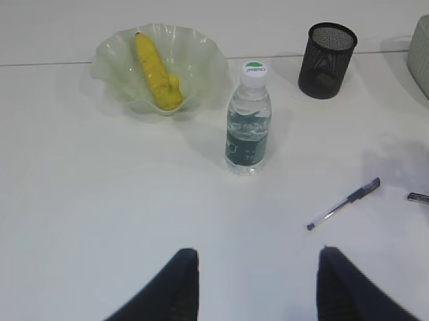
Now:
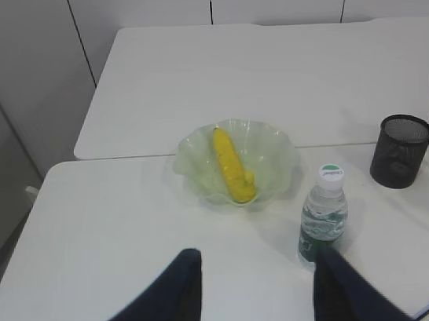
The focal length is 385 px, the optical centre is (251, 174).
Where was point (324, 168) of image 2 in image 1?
[247, 65]
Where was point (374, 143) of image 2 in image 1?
[301, 55]
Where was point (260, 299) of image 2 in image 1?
[187, 201]
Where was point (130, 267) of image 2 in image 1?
[49, 175]
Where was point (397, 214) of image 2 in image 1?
[321, 122]
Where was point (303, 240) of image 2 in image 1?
[229, 143]
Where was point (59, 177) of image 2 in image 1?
out of view
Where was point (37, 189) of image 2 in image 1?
out of view
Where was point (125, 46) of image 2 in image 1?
out of view
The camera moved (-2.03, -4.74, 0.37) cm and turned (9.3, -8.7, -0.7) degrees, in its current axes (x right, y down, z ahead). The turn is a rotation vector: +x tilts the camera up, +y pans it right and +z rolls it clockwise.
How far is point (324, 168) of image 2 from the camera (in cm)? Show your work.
Match in image 1: (247, 65)
Lens distortion: small
Corrected for the turn = (247, 65) rotated by (-9.3, 8.7, 0.7) degrees = (306, 130)
Disparity in y = 130 - 168 = -38 px
Pixels from centre = 130 - 174 = -44 px
Depth = (focal length * move down - pixels from centre * move ahead) / disparity = (385 * (-4.74) - (-44) * 0.37) / (-38) = (-1824.9 - (-16.28)) / (-38) = -1808.62 / (-38) = 47.6 cm
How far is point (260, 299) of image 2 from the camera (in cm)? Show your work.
Match in image 1: (187, 201)
Lens distortion: small
Corrected for the turn = (187, 201) rotated by (-9.3, 8.7, 0.7) degrees = (245, 264)
Disparity in y = 264 - 299 = -35 px
Pixels from centre = 264 - 174 = 90 px
Depth = (focal length * move down - pixels from centre * move ahead) / disparity = (385 * (-4.74) - 90 * 0.37) / (-35) = (-1824.9 - 33.3) / (-35) = -1858.2 / (-35) = 53.1 cm
